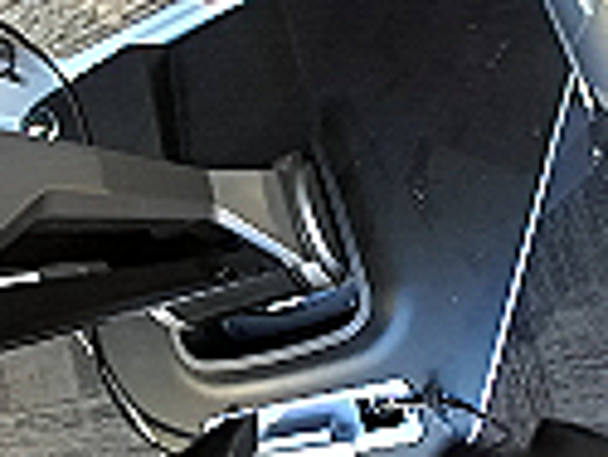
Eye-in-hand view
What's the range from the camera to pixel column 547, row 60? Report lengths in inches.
14 in
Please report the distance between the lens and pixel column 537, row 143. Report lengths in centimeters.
35 cm
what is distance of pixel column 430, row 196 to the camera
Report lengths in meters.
0.38 m
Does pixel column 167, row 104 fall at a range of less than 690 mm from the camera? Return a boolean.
true
